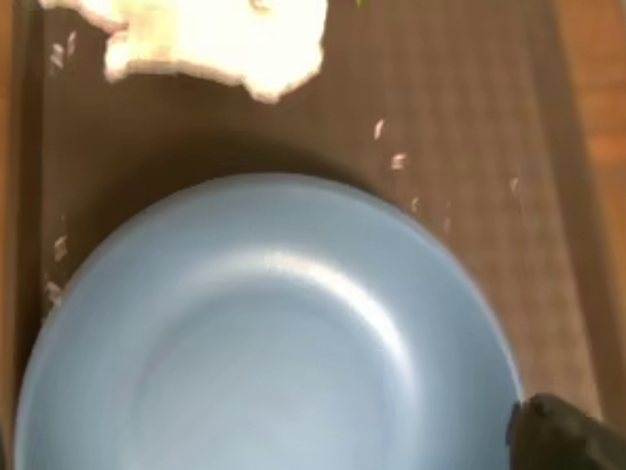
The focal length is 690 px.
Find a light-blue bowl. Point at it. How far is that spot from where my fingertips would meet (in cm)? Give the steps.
Where the fingertips would meet: at (246, 434), depth ~ 9.5 cm
Light-blue bowl: at (273, 386), depth ~ 30.8 cm
Forward = object depth - fingertip depth = 30.8 - 9.5 = 21.3 cm
Right of the fingertips ~ 1.0 cm
Down from the fingertips ~ 5.4 cm
Straight-line distance = sqrt(forward**2 + right**2 + down**2) = sqrt(21.3**2 + 1.0**2 + 5.4**2) = 22.0 cm
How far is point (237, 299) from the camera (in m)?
0.314
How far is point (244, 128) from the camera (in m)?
0.346
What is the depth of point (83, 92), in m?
0.333
